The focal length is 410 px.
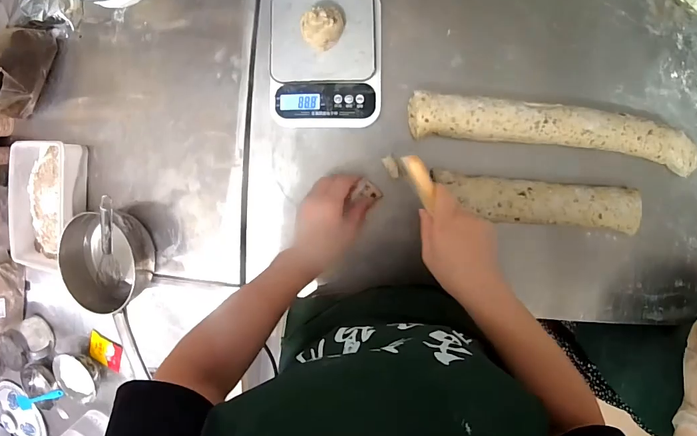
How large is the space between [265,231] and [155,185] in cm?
19.1

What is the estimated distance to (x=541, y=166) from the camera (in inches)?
21.69

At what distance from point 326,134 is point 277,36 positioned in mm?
152

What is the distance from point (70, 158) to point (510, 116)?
0.647 meters

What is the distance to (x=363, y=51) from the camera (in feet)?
1.629

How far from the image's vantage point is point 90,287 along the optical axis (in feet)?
1.851

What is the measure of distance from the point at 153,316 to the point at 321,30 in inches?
20.12

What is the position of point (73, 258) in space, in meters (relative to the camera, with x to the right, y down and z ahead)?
(-0.444, 0.056, 0.553)

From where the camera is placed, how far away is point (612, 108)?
505mm

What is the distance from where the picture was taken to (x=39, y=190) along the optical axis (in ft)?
1.835

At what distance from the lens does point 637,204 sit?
480 millimetres

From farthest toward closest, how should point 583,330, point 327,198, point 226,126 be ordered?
point 583,330 > point 226,126 > point 327,198

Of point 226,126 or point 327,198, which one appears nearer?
point 327,198

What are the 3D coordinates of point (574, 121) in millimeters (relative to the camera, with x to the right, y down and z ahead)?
(303, -135, 480)

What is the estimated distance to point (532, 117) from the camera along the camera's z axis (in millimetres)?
491

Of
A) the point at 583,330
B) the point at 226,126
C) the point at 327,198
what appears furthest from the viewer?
the point at 583,330

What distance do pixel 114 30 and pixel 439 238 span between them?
59.7cm

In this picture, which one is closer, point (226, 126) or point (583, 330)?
point (226, 126)

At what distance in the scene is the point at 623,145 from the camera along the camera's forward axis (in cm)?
48.0

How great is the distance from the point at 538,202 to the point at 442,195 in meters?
0.169

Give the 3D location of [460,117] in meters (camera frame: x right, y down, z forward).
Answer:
(0.142, -0.129, 0.496)

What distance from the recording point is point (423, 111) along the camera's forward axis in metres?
0.498
